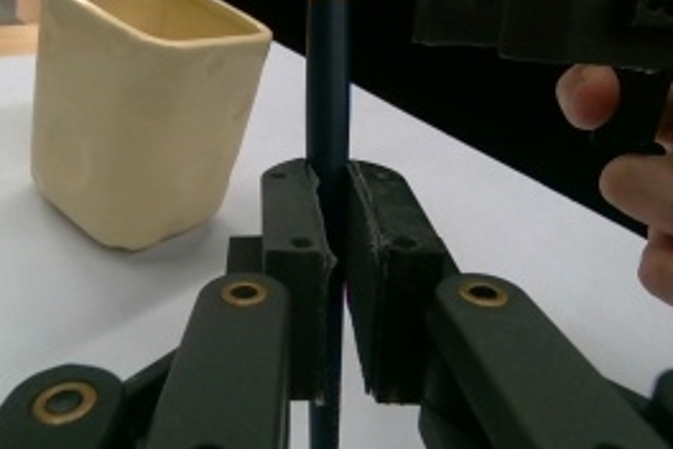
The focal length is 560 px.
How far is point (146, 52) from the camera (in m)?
0.213
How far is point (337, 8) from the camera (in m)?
0.087
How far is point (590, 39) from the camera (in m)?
0.122
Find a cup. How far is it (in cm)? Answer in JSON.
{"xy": [151, 52], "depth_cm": 21.2}
